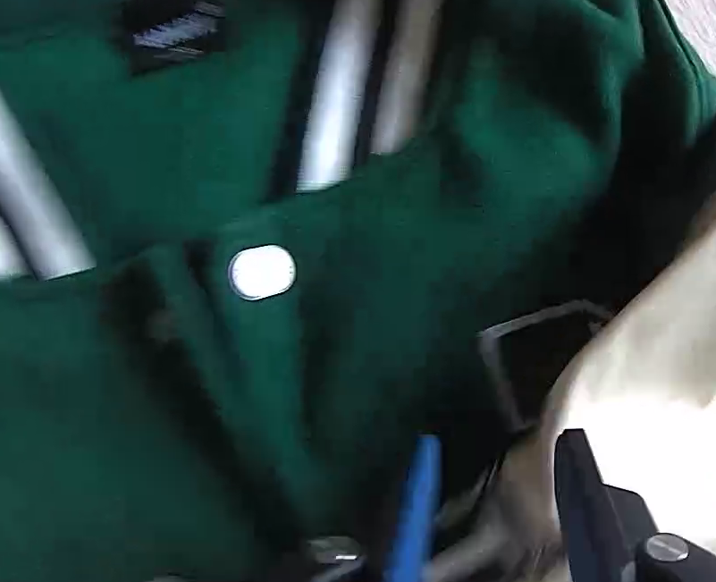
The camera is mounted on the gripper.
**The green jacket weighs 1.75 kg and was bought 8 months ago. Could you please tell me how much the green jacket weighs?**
1.75 kg

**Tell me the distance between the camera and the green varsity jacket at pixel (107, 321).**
14.7 centimetres

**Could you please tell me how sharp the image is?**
Rather blurry, with motion blur.

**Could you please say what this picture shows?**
It shows a close-up of a green varsity-style jacket with a striped collar and a light snap button, with gripper parts at the bottom edge.

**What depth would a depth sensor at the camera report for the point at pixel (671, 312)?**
13.3 centimetres

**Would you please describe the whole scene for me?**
A green jacket with a black, white and grey striped collar and a dark label inside the neck fills most of the view. Cream-coloured material lies at the right, next to a dark area of the jacket with a pale angular outline. Black and blue gripper parts reach in from the bottom edge.

